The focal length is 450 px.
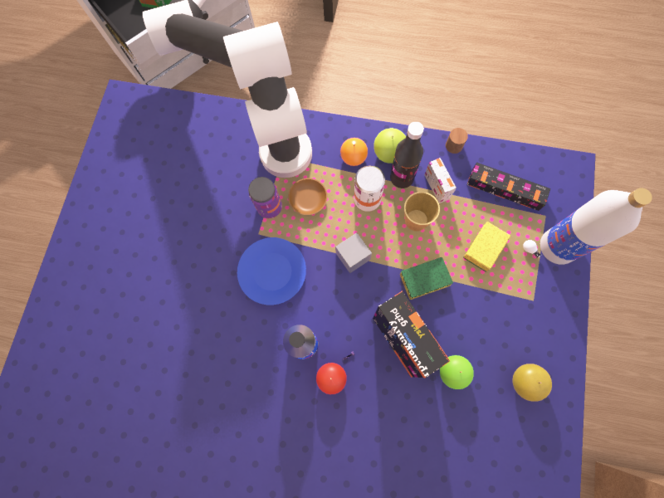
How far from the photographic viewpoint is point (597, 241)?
87.7 centimetres

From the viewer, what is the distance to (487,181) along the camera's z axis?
1067 millimetres

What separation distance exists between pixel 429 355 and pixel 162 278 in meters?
0.644

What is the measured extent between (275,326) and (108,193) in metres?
0.545

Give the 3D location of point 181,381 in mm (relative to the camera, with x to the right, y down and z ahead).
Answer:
(-336, 295, 1007)

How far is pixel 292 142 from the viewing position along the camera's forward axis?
1034 millimetres

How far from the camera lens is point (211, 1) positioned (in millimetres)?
1458

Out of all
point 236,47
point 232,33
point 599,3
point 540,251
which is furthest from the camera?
point 599,3

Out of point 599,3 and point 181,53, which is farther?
point 599,3

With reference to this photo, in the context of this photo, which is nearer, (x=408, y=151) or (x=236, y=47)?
(x=236, y=47)

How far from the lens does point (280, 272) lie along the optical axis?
3.483 feet

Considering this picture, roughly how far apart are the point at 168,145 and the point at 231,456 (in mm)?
766

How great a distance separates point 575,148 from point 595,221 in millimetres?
1158

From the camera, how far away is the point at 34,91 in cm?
197.2

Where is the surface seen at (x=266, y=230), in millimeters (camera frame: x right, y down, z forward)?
(-160, -45, 1094)

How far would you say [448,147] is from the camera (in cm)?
112.1

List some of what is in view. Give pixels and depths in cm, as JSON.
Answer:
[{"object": "bottle", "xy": [300, 342], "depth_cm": 87.6}, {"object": "bulb", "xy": [531, 248], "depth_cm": 103.6}, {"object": "cylinder", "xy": [456, 140], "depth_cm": 108.8}]

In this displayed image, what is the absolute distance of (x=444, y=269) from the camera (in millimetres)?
1022
